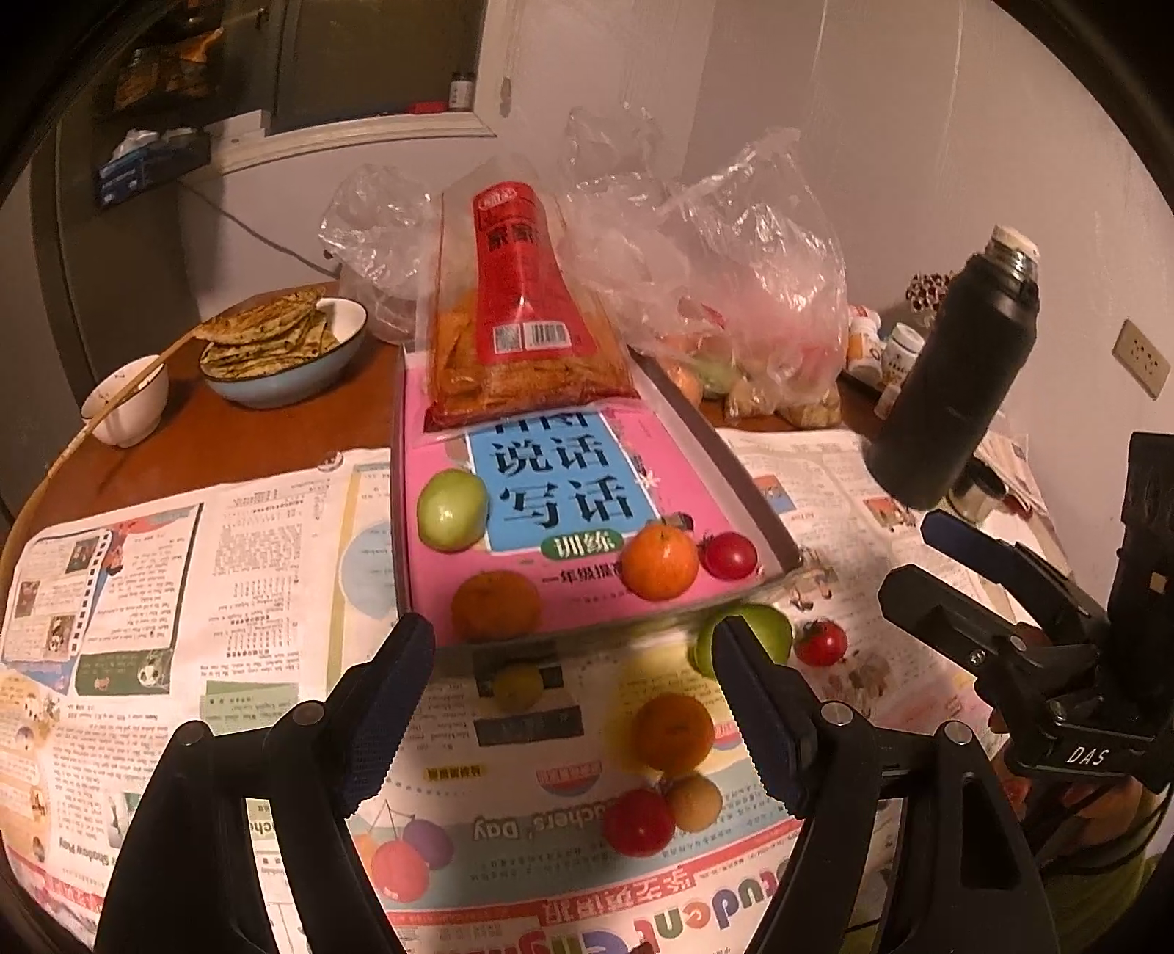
Ignore everything else; how wide is the green fruit at pixel (454, 501)?
Answer:
about 4.0cm
Between the small bowl at pixel (279, 389) and the green fruit at pixel (454, 501), what's closest to the camera?
Answer:
the green fruit
